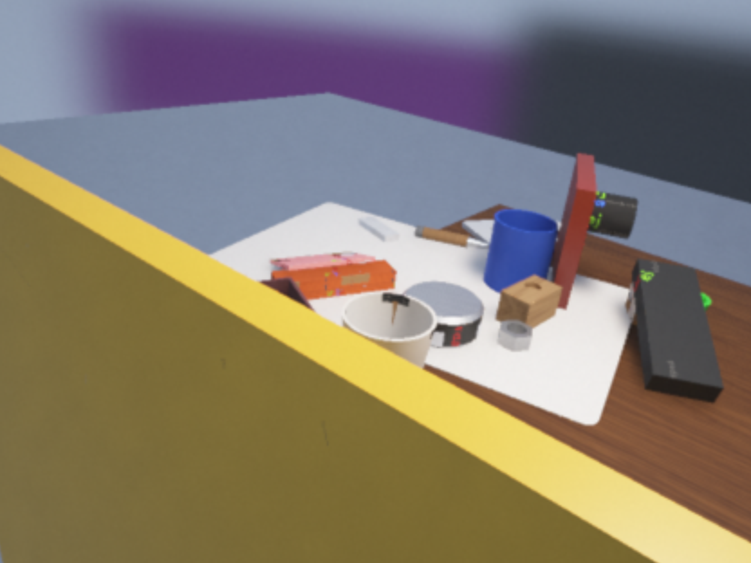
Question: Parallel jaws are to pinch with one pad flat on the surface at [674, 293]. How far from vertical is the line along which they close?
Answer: 17°

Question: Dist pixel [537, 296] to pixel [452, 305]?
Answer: 99 millimetres

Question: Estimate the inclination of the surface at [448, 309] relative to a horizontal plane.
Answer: 1°

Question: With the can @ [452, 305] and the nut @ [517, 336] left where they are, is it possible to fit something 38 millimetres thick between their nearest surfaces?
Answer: no

